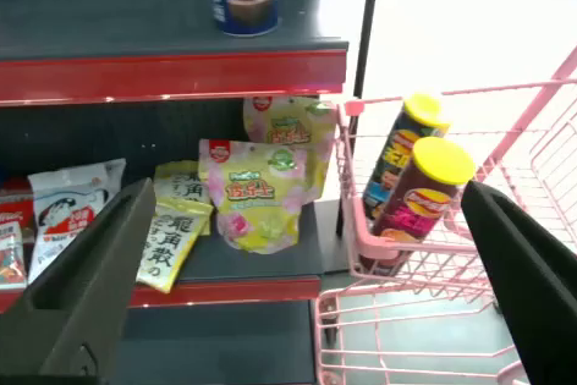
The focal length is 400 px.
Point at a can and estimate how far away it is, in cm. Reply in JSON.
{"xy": [246, 15], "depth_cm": 37.0}
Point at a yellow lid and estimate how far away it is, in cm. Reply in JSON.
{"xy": [444, 163], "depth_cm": 42.8}
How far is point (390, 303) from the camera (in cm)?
121.4
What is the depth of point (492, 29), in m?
2.487
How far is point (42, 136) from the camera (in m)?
0.801
